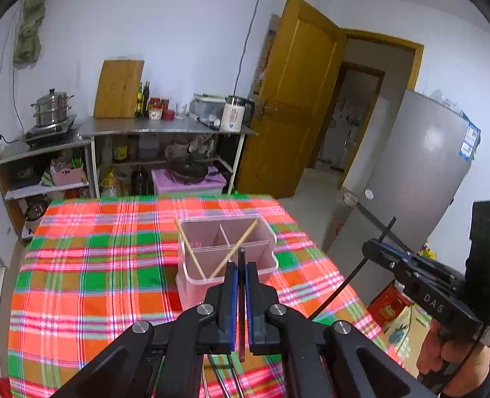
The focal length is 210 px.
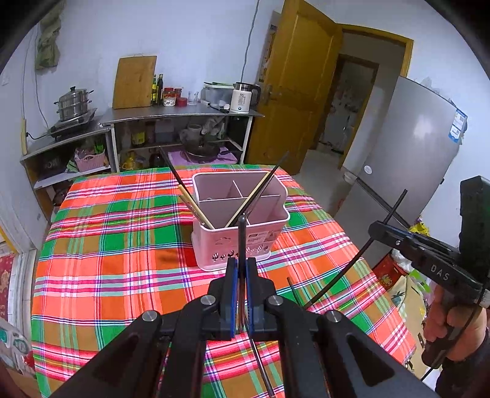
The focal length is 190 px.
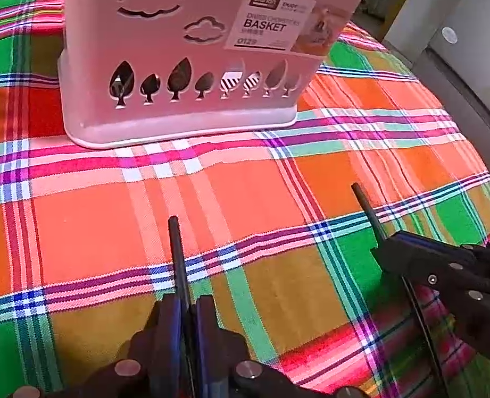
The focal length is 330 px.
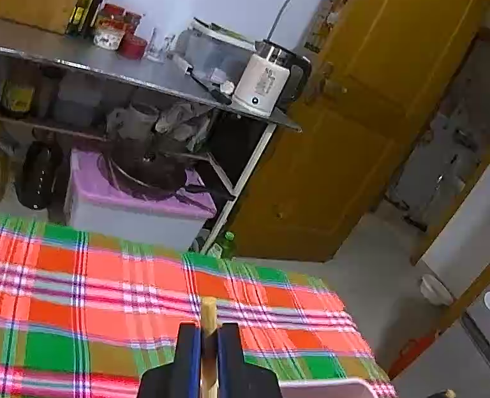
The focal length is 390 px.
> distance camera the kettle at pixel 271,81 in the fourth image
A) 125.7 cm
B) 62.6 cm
A) 125.7 cm
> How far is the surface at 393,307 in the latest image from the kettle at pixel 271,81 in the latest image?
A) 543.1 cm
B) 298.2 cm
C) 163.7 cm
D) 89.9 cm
C) 163.7 cm
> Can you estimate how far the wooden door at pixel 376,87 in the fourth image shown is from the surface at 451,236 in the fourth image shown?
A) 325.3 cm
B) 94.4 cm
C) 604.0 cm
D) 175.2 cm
D) 175.2 cm
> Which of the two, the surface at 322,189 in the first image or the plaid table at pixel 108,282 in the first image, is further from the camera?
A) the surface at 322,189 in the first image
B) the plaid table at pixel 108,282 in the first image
A) the surface at 322,189 in the first image
